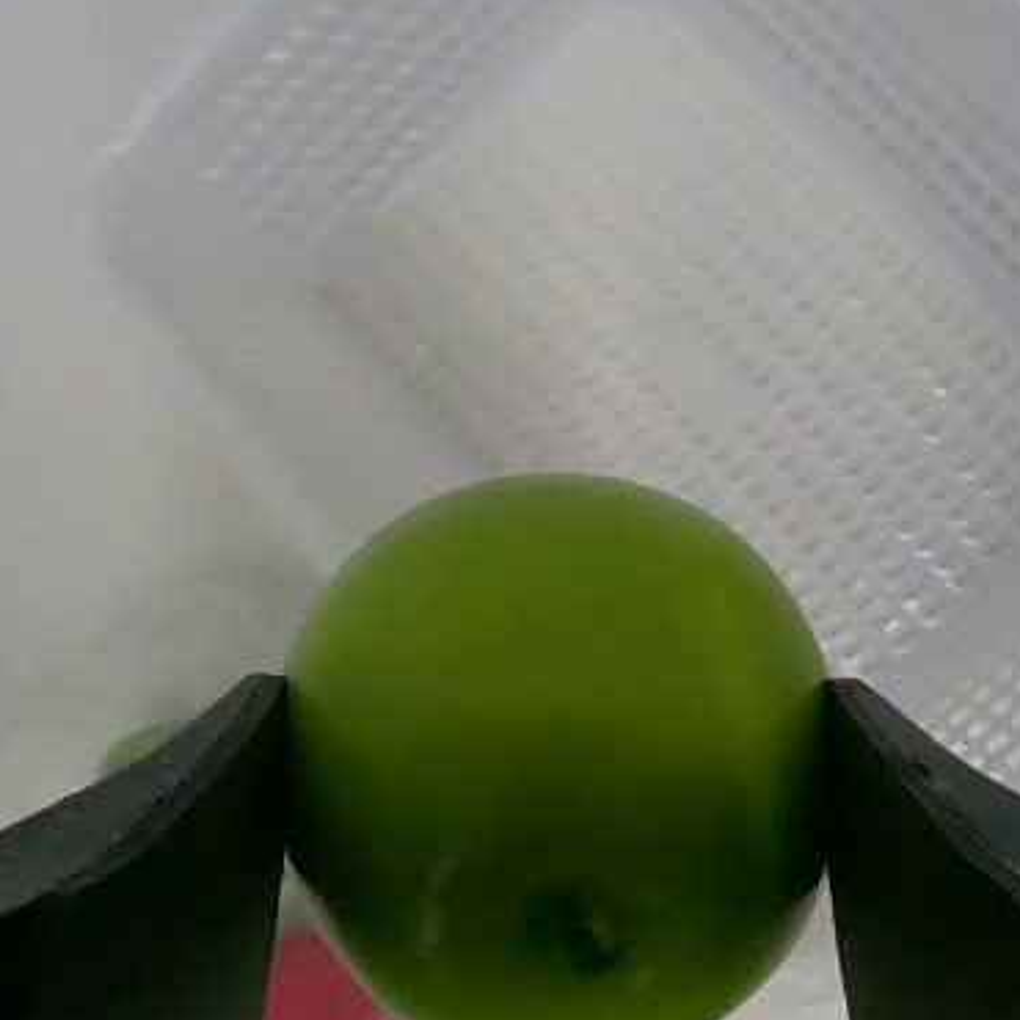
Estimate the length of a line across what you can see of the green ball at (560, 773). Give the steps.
Real size: about 6.2 cm
Edge pixels: (293, 773), (817, 773)
Apparent size = 817 - 293 = 524 px
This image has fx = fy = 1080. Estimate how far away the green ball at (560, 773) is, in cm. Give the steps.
Depth = focal length * real size / apparent size = 1080 * 6.2 / 524 = 12.8 cm
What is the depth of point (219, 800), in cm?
10.8
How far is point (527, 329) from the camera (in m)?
0.42
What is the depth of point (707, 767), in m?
0.12
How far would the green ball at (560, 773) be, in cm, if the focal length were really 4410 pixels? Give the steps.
Depth = focal length * real size / apparent size = 4410 * 6.2 / 524 = 52.2 cm
